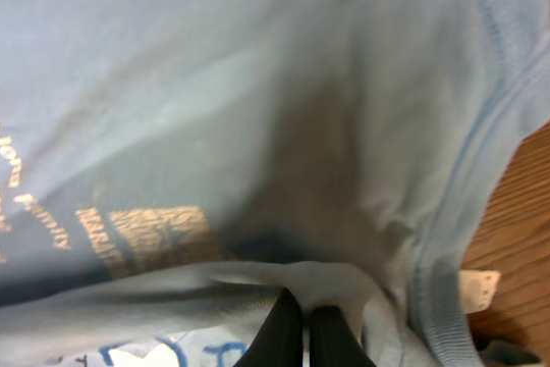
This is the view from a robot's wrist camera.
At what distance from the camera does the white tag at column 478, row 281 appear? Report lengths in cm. approx. 17.2cm
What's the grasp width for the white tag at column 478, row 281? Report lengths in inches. approx. 0.7in
